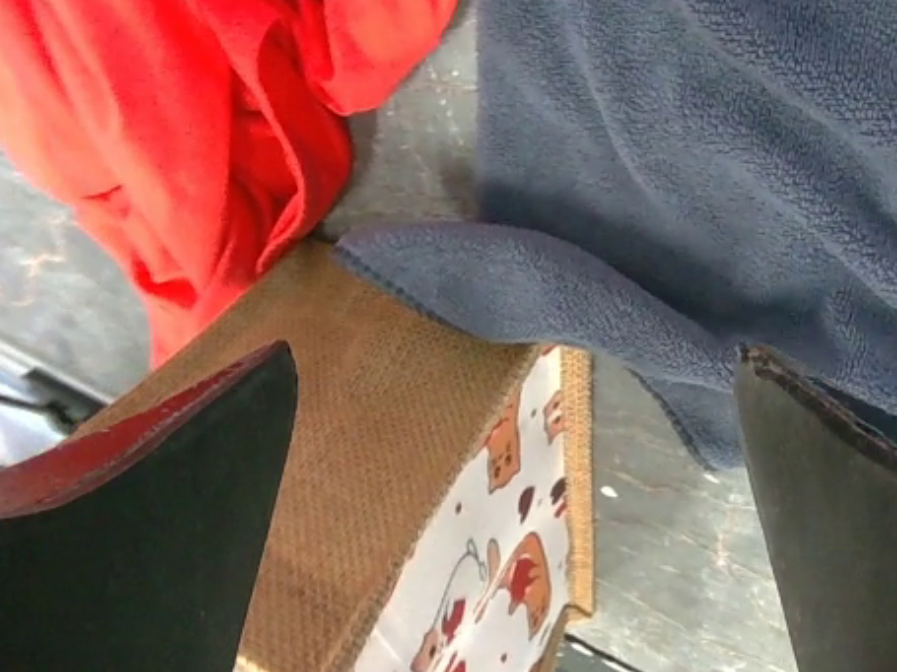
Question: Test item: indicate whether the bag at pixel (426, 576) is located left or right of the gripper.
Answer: Left.

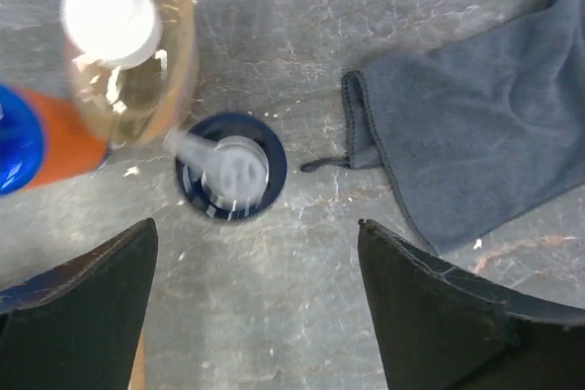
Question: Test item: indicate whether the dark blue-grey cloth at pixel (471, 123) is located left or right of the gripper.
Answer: Right.

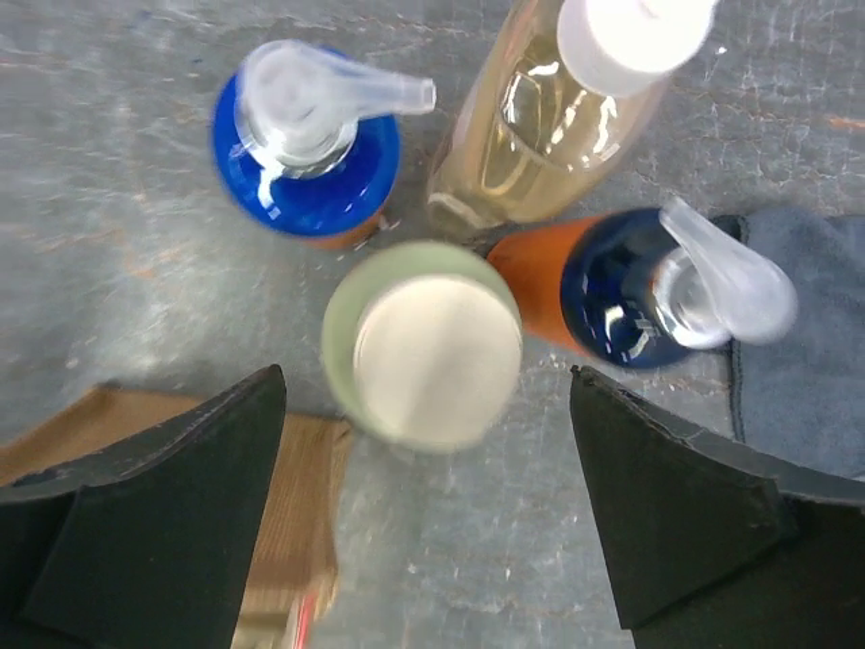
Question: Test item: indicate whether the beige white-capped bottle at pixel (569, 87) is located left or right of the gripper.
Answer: Right.

